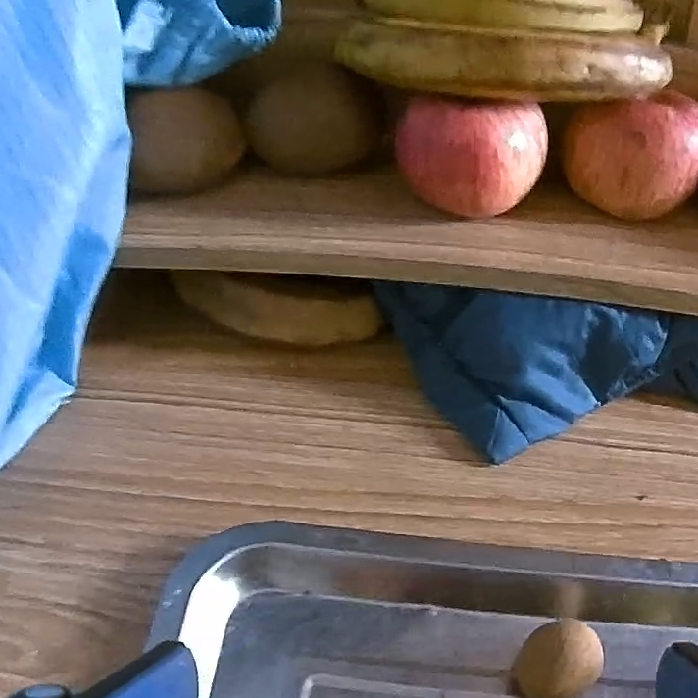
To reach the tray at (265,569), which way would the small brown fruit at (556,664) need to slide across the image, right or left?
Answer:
left
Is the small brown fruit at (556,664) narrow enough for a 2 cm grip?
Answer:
Nope.
